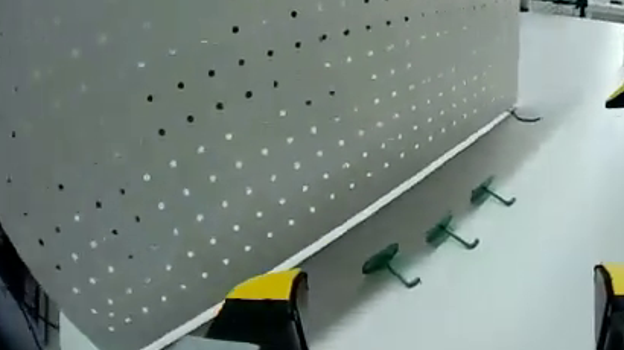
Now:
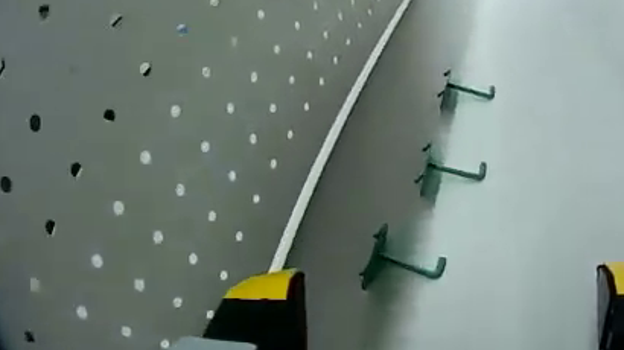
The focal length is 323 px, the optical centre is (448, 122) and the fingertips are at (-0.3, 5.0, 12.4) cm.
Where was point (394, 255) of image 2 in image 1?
[393, 266]
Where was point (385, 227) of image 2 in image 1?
[396, 245]
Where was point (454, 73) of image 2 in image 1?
[494, 182]
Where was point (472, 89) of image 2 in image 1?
[499, 195]
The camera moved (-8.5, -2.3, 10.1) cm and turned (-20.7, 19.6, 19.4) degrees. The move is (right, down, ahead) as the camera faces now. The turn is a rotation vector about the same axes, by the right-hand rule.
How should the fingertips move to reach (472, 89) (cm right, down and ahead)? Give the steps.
Same point in image 1: (499, 195)
Lens distortion: small
With the camera's turn undone = (499, 195) rotated by (20.7, -19.6, -19.4) degrees = (390, 76)
Parallax in x = 390 - 472 = -82 px
Pixels from centre = 390 - 448 = -58 px
Depth = (focal length * move right - pixels from centre * move ahead) / parallax = (323 * (-8.5) - (-58) * 10.1) / (-82) = (-2745.5 - (-585.8)) / (-82) = -2159.7 / (-82) = 26.3 cm
Right of the camera = (x - centre x) * depth / focal length = (472 - 448) * 26.3 / 323 = 2.0 cm
Down from the camera = (y - centre y) * depth / focal length = (89 - 122) * 26.3 / 323 = -2.7 cm
From the fingertips = (right, down, depth) - fingertips = (2.0, -2.7, 26.3) - (-0.3, 5.0, 12.4) = (2.3, -7.7, 13.9) cm
Is that point where the fingertips would close? no
